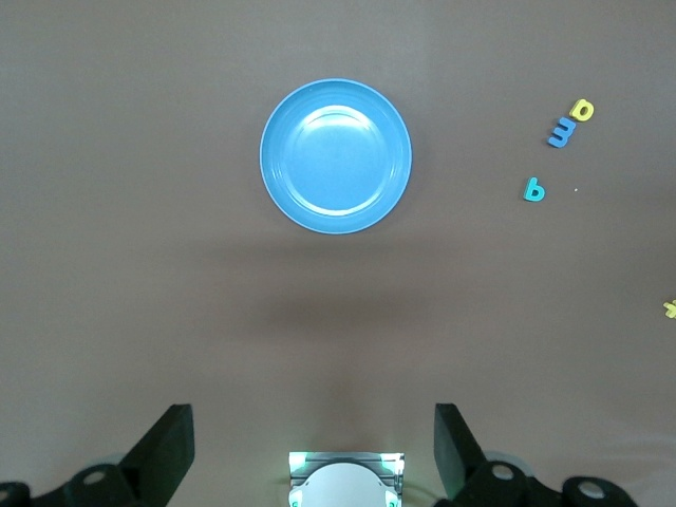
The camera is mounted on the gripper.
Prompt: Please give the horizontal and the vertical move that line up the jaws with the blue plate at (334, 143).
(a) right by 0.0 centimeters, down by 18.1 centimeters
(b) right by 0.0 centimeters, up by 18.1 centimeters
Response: b

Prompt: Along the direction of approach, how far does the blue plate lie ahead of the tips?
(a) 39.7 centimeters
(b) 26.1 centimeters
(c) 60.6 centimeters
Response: a

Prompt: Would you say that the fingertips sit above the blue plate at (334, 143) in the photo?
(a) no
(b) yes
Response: a

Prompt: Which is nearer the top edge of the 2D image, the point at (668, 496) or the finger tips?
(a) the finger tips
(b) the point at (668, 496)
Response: a

